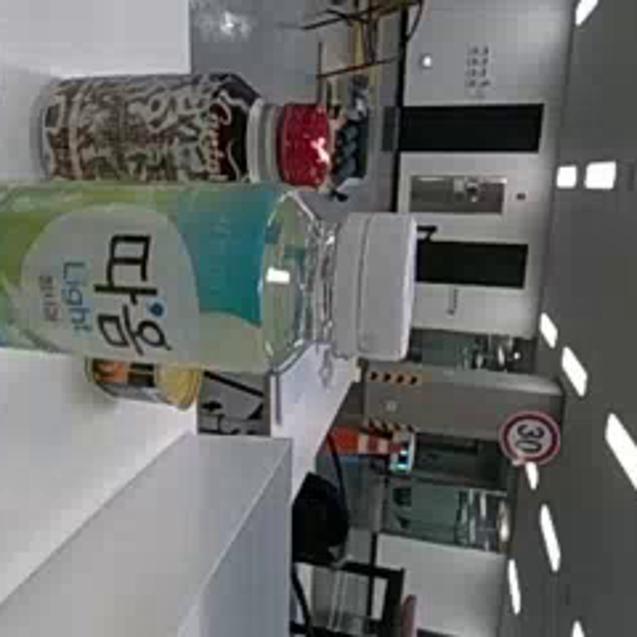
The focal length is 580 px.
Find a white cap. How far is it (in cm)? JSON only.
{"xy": [372, 306], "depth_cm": 15.0}
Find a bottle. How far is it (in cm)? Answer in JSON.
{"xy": [200, 277], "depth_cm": 14.7}
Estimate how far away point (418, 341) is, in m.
9.578
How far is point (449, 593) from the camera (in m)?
10.527
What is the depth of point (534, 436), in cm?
453.8
